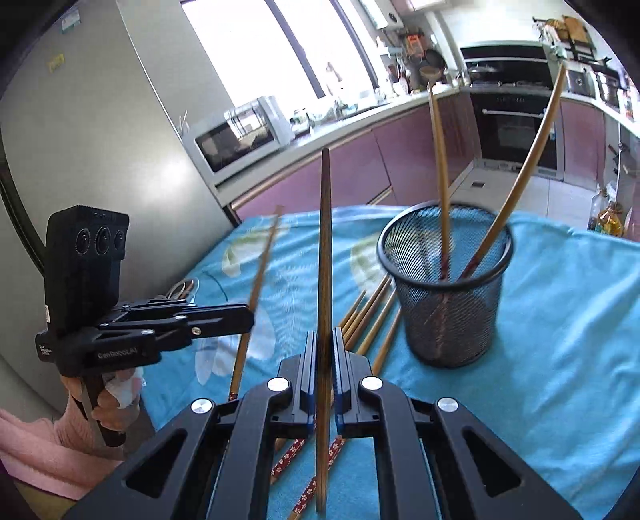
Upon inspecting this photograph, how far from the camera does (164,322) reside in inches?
5.01

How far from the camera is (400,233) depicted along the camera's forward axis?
170 millimetres

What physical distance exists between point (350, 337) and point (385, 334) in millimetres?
34

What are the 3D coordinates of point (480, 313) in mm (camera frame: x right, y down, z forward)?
(98, 22, 127)

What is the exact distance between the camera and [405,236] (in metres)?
0.172

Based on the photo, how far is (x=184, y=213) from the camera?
0.533 metres

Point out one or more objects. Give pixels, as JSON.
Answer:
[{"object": "black mesh holder", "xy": [446, 280]}, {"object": "darker chopstick", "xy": [325, 248]}]

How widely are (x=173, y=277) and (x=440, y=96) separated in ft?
6.247

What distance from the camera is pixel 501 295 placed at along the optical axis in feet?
0.612

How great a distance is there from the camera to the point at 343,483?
0.130m

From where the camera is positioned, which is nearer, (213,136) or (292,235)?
(292,235)

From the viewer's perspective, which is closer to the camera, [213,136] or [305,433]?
[305,433]

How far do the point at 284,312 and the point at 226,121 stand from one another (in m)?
0.841

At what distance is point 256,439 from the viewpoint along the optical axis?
2.13 inches

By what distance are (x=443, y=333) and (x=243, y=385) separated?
20.2 cm

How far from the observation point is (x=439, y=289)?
0.113 m

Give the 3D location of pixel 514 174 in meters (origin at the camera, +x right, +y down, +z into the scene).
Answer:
(1.704, -0.908, 1.523)
